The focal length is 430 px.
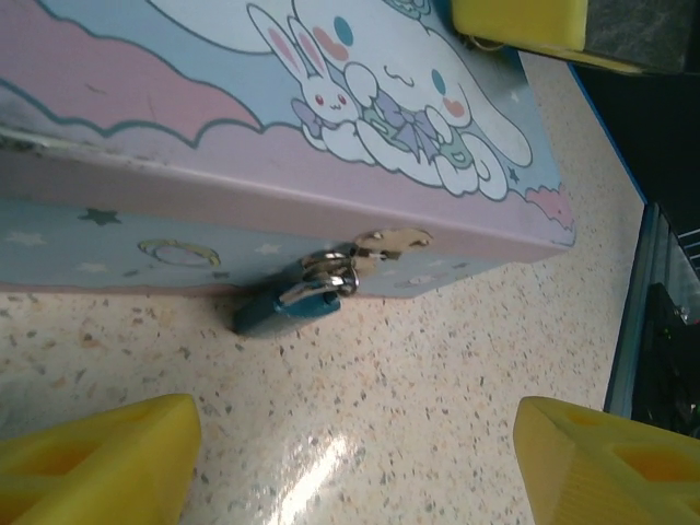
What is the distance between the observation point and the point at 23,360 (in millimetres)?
100

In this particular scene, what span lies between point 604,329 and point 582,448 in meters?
0.308

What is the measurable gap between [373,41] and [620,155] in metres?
0.602

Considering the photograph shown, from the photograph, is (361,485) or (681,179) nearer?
(361,485)

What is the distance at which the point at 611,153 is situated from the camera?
20.93 inches

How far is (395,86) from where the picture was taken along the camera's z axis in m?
0.104

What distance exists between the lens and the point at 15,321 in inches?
4.00

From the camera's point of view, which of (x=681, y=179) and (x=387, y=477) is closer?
(x=387, y=477)

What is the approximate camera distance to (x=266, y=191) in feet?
0.233

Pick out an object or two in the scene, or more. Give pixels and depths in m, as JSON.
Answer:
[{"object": "speckled worktop", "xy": [329, 416], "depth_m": 0.148}, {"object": "clasp", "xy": [383, 244], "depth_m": 0.105}, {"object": "tin", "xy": [220, 164], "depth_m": 0.066}]

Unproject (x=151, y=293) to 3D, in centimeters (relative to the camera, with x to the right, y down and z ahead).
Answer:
(-5.8, 0.9, 12.4)

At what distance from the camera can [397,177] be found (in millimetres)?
94

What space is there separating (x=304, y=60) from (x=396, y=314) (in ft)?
0.404

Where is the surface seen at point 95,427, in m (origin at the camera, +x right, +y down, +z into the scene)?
(-0.044, 0.029, 0.073)

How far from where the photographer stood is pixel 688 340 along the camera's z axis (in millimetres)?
357

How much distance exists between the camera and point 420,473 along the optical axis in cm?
16.6

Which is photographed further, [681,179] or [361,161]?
[681,179]

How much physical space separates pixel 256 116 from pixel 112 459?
59 mm
